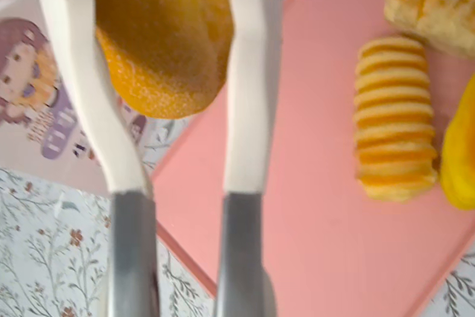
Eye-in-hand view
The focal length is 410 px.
To centre the ridged loaf in the shot, which way should the camera pan, right or left?
right

With pixel columns counted from the left edge, is the ridged loaf's column minus the centre column positive or negative?
positive

